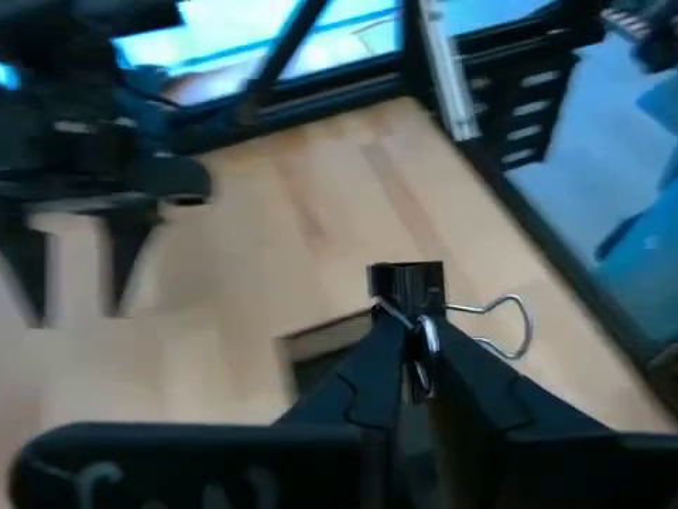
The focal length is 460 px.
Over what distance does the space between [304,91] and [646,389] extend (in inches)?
19.55

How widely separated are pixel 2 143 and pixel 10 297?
252 mm

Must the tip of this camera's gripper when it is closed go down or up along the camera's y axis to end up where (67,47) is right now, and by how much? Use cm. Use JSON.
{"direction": "up", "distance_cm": 13.8}

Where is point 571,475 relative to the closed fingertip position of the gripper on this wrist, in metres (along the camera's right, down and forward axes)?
(0.004, -0.001, -0.070)

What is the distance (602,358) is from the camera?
1.169 ft

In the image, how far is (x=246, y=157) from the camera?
0.554 m

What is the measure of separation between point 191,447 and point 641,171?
5.884 feet

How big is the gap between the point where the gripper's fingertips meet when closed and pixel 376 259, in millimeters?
333

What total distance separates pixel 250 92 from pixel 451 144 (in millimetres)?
257

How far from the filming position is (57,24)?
26.2 cm

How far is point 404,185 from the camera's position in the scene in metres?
0.500

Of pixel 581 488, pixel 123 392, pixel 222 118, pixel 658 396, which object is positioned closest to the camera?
pixel 581 488

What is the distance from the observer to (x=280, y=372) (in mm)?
375

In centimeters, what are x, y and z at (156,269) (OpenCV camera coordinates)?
(-17.8, 1.5, 45.7)

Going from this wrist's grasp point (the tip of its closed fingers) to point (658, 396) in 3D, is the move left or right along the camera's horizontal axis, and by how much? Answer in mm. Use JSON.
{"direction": "right", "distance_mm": 226}

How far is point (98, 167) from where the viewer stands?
284 mm

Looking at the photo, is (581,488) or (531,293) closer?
(581,488)

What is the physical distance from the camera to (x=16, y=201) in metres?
0.295

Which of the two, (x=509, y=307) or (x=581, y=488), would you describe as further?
(x=509, y=307)

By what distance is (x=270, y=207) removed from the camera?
496 millimetres

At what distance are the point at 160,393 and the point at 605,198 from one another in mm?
1469

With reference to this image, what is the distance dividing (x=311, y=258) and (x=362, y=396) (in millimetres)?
383

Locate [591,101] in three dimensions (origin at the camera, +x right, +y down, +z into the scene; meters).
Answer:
(1.001, -0.608, 1.757)

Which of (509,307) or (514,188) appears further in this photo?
(514,188)

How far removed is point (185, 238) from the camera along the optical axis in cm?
47.9

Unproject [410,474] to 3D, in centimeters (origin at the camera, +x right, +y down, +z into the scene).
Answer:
(4.8, 14.8, 30.3)

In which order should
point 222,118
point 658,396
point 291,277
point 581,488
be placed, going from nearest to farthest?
point 581,488, point 658,396, point 291,277, point 222,118
